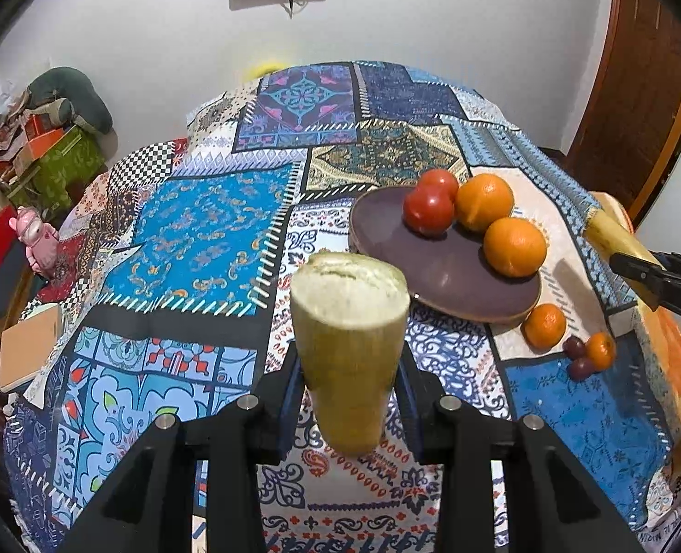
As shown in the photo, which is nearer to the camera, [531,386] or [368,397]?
[368,397]

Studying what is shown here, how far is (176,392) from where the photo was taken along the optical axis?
0.514ft

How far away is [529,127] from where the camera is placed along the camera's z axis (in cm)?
145.4

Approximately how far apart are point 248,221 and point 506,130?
1.614 ft

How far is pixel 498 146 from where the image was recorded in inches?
15.66

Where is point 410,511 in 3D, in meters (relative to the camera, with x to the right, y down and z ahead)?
(0.037, 0.130, 0.113)

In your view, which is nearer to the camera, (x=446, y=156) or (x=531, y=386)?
(x=531, y=386)

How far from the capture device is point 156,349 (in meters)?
0.177

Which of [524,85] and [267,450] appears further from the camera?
[524,85]

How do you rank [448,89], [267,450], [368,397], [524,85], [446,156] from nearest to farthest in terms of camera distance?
[267,450], [368,397], [446,156], [448,89], [524,85]

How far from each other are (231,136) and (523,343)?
0.484m

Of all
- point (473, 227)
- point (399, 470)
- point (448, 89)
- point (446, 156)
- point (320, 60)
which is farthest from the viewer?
point (320, 60)

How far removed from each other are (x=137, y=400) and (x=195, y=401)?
0.056 m

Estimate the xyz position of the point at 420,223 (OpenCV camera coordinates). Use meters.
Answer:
(0.074, -0.050, 0.254)

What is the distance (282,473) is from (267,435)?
91 millimetres

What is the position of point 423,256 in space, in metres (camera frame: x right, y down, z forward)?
(0.074, -0.018, 0.248)

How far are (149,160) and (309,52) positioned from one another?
87.3cm

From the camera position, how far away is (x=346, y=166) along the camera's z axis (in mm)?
368

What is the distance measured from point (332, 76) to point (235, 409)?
58.3 centimetres

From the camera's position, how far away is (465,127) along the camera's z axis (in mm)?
422

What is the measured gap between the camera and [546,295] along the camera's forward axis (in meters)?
0.226

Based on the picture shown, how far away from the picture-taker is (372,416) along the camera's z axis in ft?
0.352

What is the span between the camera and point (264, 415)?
7.4 cm
